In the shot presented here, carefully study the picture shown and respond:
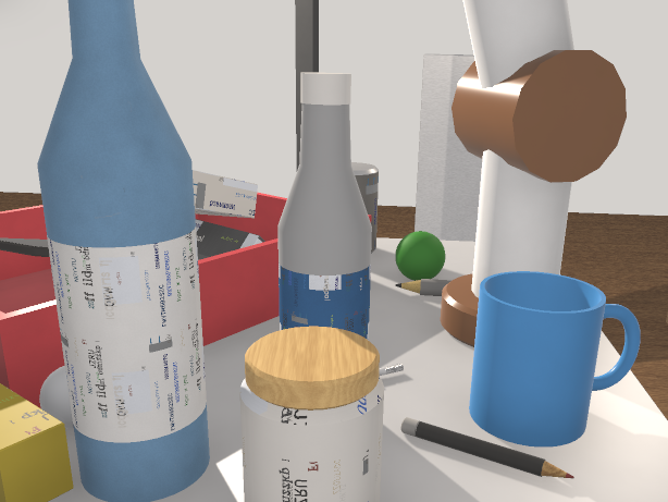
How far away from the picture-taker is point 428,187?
7.810 ft

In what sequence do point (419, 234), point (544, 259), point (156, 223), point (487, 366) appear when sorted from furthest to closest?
point (419, 234), point (544, 259), point (487, 366), point (156, 223)

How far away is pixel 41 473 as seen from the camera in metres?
0.357

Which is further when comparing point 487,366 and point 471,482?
point 487,366

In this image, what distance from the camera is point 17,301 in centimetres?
65.4

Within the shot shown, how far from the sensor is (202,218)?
2.946ft

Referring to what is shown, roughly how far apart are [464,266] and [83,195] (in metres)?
0.554

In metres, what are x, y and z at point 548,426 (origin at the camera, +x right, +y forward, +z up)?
(0.140, 0.412, -0.114)

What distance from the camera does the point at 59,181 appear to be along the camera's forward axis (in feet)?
1.033

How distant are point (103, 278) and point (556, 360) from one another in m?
0.270

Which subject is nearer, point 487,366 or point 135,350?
point 135,350

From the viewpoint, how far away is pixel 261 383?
30.2cm

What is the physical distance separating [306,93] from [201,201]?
1.025 ft

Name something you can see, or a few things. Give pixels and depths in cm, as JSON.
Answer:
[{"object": "bottle", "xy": [324, 219], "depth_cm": 38.6}, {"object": "pen", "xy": [482, 449], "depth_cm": 40.0}, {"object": "mug", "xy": [542, 356], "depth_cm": 39.9}]

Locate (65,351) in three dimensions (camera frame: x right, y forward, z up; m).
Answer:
(-0.144, 0.350, -0.054)

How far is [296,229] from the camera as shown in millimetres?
391

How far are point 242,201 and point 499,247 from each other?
292 millimetres

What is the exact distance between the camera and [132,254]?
12.74 inches
